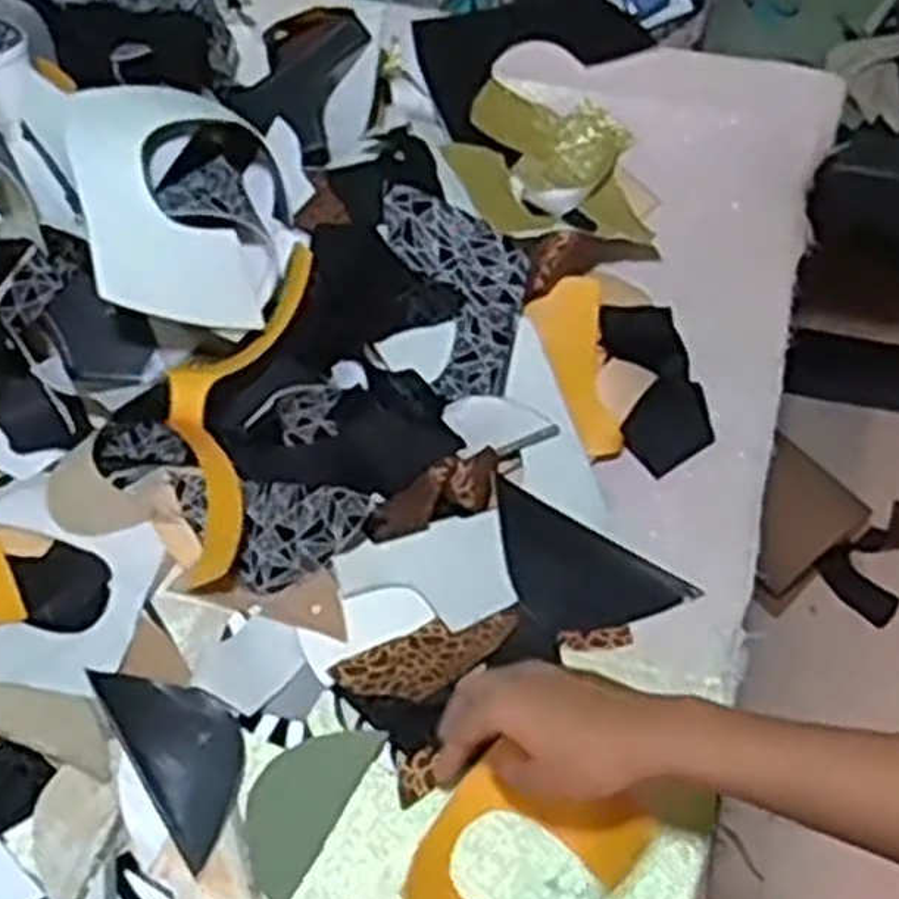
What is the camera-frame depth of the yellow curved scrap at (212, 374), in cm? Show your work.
Opposite edges: (297, 245), (205, 593)
Real span across the view ≈ 21.7 cm
Span in pixels = √((297 - 205)² + (593 - 245)²) = 360 px
Focal length ≈ 1160 px
Distance = focal length · real span / span in pixels = 1160 · 21.7 / 360 = 69.9 cm
